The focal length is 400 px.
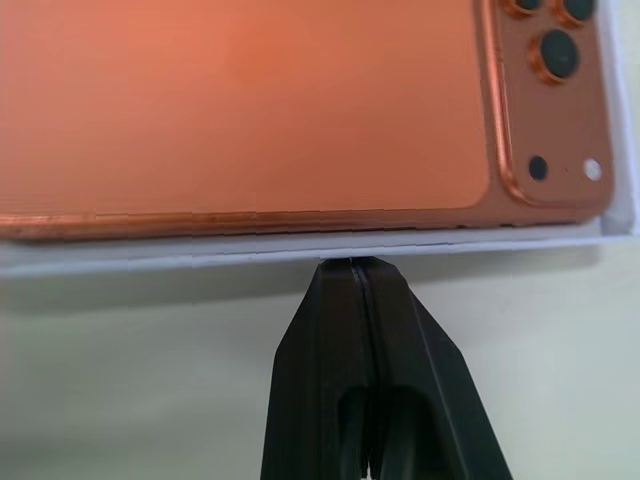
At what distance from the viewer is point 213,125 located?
80 mm

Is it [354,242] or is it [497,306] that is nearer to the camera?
[354,242]

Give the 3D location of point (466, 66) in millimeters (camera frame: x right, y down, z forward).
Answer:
(40, -45, 102)

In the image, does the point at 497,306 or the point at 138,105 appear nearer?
the point at 138,105

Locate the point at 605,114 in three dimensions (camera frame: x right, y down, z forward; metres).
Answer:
(0.086, -0.037, 0.116)

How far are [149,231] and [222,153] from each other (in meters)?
0.021

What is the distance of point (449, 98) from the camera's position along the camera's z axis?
100mm

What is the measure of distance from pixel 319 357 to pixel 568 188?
91 millimetres

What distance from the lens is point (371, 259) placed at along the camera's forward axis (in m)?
0.081

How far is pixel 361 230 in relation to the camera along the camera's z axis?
91mm

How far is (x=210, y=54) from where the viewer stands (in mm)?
82

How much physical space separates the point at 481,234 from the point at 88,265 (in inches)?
3.70

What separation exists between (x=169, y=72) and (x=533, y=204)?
0.094 metres

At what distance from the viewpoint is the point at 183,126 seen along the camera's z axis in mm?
79

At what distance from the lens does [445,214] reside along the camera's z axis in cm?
9.5

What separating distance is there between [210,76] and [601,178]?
111mm

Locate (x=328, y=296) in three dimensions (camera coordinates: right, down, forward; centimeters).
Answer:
(0.2, 1.0, 7.1)

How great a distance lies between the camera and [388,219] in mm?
88

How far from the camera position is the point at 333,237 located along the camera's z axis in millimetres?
89

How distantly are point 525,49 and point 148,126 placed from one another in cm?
10.0

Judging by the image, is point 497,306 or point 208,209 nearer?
point 208,209
